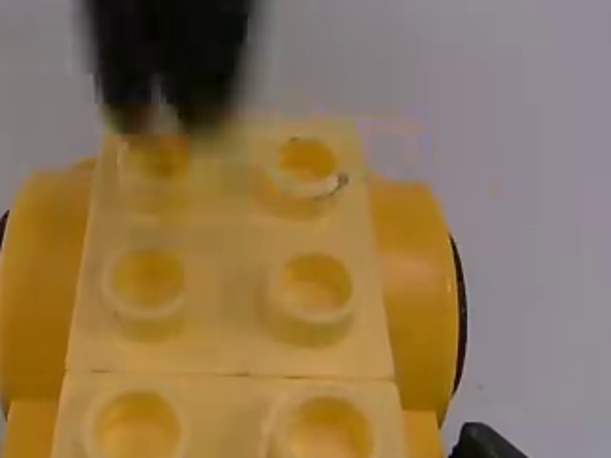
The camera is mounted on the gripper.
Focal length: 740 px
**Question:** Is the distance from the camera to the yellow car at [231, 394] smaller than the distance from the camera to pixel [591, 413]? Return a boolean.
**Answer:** True

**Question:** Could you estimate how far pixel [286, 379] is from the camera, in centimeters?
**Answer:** About 6.9 centimeters.

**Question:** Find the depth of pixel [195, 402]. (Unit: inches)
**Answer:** About 2.6 inches.

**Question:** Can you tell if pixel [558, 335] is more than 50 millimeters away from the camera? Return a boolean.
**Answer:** True

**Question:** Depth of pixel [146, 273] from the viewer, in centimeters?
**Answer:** About 7.3 centimeters.

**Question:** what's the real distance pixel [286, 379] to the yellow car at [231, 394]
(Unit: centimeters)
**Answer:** About 0.5 centimeters.

